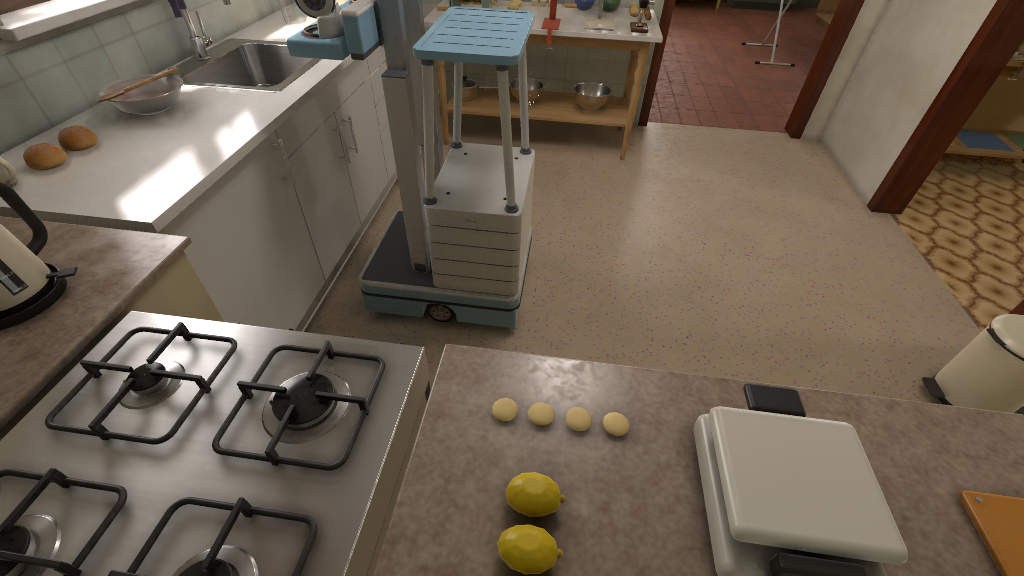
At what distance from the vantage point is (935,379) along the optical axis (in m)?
1.93

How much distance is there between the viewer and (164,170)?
1.29 meters

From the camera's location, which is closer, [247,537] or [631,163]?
[247,537]

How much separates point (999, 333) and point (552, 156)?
2.41 m

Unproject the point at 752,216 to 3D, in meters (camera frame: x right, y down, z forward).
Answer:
(1.424, -0.423, 2.804)

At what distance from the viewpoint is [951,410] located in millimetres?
802

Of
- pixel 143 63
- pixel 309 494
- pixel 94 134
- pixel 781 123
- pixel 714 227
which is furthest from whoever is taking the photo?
pixel 781 123

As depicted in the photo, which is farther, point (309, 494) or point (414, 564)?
point (309, 494)

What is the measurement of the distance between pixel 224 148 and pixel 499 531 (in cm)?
132.9

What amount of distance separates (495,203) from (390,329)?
30.52 inches

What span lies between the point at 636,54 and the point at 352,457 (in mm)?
3283

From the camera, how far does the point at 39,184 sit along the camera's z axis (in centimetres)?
122.1

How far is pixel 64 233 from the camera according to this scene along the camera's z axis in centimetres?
109.3

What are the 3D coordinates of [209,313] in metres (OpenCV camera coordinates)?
(-0.769, 0.065, 1.203)

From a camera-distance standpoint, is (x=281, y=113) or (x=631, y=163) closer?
(x=281, y=113)

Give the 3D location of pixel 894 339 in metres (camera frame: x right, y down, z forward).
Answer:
(1.713, 0.231, 2.122)

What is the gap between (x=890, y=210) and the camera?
2844mm

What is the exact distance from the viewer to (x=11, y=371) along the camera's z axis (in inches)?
32.03

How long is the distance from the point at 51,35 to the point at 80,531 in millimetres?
1562

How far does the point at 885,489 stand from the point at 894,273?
2295mm

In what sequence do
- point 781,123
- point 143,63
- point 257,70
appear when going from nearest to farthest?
point 143,63 < point 257,70 < point 781,123

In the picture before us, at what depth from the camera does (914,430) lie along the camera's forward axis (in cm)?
77.2

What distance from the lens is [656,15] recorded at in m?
3.15
